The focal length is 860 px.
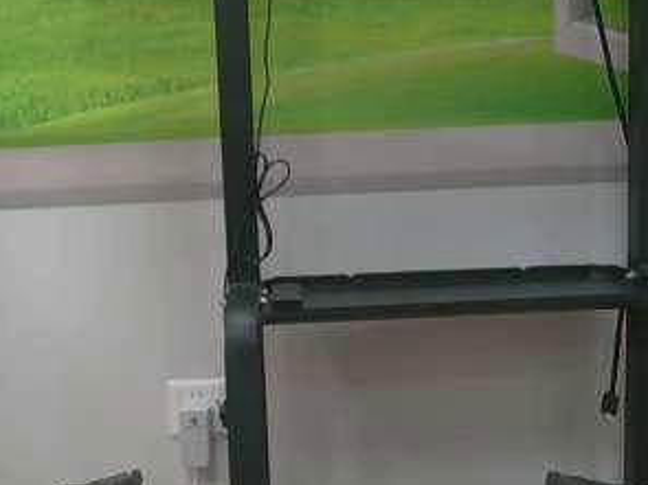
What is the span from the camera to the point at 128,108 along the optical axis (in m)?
1.188

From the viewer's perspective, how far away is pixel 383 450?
1236 mm

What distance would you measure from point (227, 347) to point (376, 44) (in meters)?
0.477

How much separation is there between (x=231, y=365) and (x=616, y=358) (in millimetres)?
509

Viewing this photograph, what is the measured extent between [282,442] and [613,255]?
1.765 feet

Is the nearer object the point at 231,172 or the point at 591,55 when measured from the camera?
the point at 231,172

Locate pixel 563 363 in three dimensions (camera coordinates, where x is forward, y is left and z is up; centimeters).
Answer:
(122.5, -34.0, -17.4)

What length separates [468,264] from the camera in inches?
47.66

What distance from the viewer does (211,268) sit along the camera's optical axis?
47.66 inches

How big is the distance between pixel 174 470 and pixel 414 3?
2.433ft

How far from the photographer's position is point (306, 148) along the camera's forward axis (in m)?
1.196

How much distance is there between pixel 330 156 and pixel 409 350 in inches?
11.59

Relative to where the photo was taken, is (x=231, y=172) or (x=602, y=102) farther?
(x=602, y=102)

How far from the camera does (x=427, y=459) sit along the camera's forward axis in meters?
1.237

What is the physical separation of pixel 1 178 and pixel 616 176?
85.4 cm

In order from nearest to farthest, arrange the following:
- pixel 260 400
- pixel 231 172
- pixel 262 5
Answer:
pixel 260 400
pixel 231 172
pixel 262 5

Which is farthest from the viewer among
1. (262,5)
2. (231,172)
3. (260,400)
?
(262,5)

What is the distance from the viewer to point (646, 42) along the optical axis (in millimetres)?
1074

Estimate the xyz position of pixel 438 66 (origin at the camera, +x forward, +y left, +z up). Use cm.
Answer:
(118.5, -15.4, 23.7)

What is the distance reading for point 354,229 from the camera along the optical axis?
1208 millimetres

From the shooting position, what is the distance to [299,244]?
1210 mm

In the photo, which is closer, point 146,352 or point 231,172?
point 231,172

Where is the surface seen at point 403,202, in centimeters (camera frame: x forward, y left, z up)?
(120.4, -10.9, 5.3)
